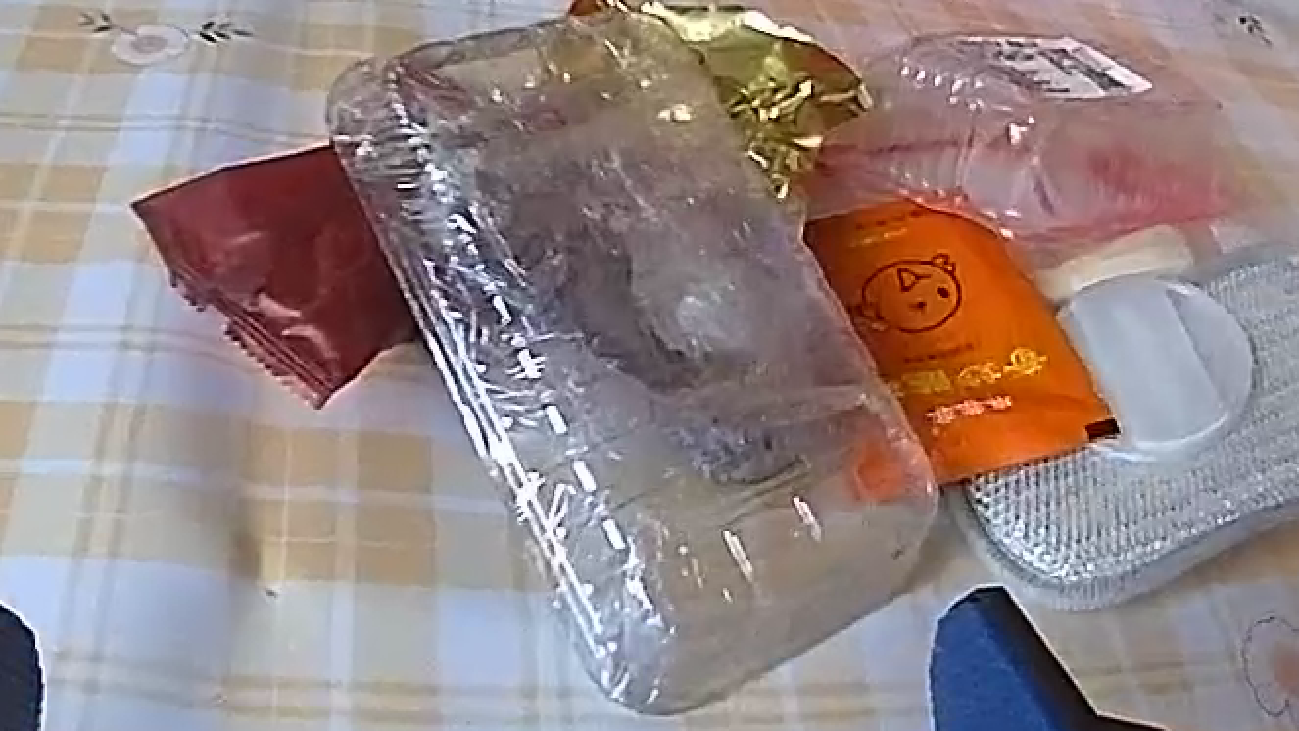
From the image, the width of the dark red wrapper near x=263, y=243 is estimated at 4.4 cm.
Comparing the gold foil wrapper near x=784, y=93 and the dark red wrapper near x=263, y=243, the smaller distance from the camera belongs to the dark red wrapper.
